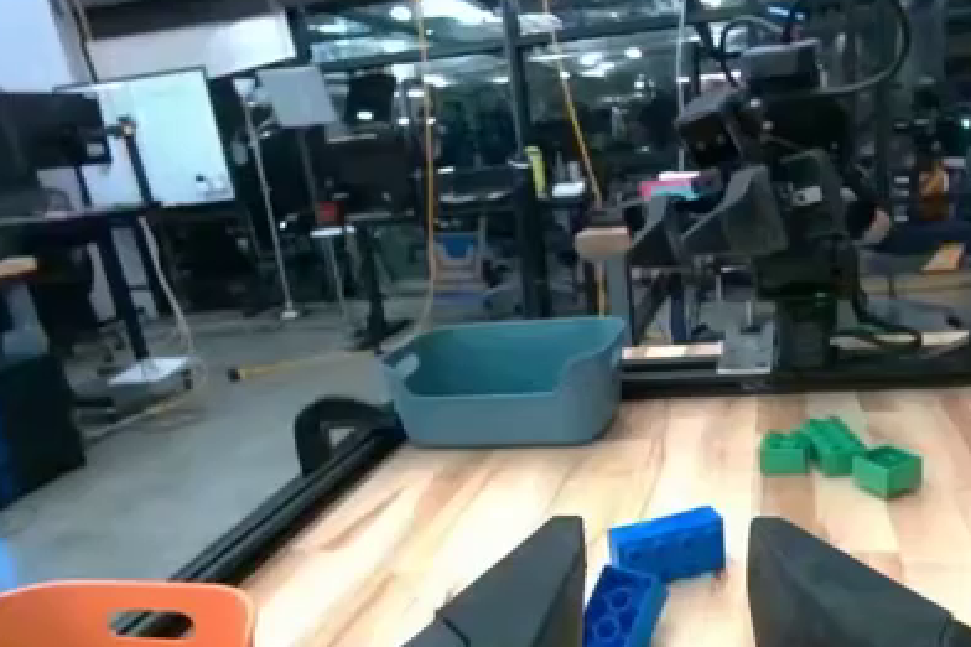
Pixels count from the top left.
| the blue block at x=672, y=546 grip opening | 0.035 metres |
| the blue block at x=672, y=546 actual length | 0.065 metres |
| the blue block at x=672, y=546 depth | 0.451 metres |
